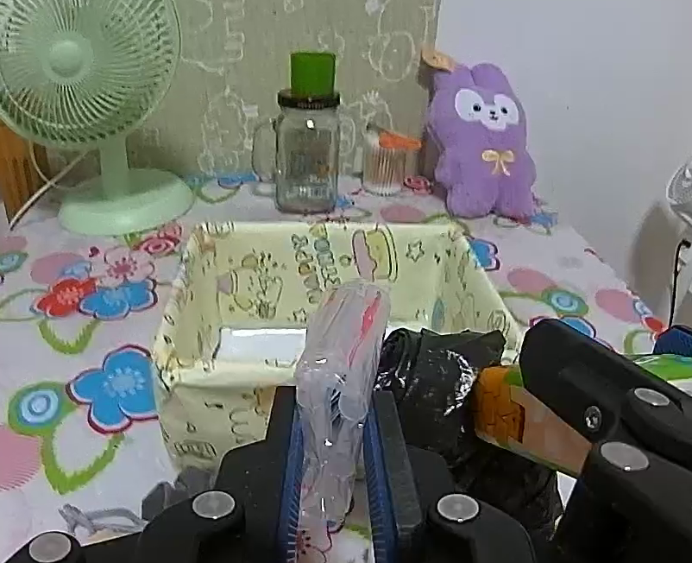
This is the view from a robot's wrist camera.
I need the actual distance from the spot at x=106, y=314 to the spot at x=235, y=229, not the on-screen one. In centimetres, please.

16.0 cm

Depth of the spot at x=106, y=314 from the viewer, in centimetres?

43.1 cm

The spot at x=91, y=273 and the spot at x=49, y=191: which is further from the camera?

The spot at x=49, y=191

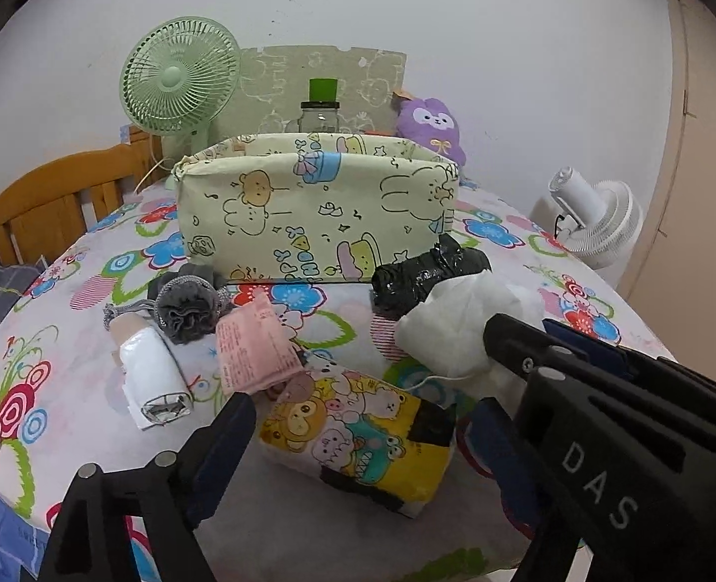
I need the actual distance from the spot at x=432, y=126 to the spot at x=245, y=202, not the on-screen one. In centimetres, please.

50.3 cm

Depth of the spot at x=299, y=390 from the viewer, in centimetres?

12.0 cm

The spot at x=330, y=249 and the spot at x=432, y=126: which is further from the camera?

The spot at x=432, y=126

